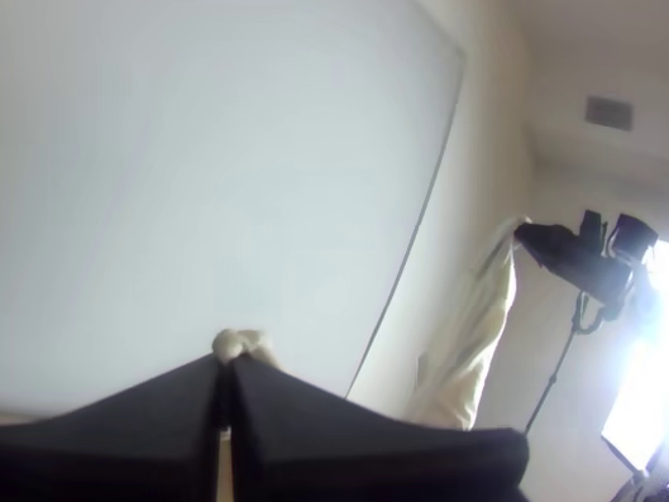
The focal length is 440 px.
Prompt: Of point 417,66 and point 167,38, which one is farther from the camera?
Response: point 417,66

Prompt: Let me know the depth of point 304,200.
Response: 101.2 cm

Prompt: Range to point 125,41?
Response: 62.4 cm

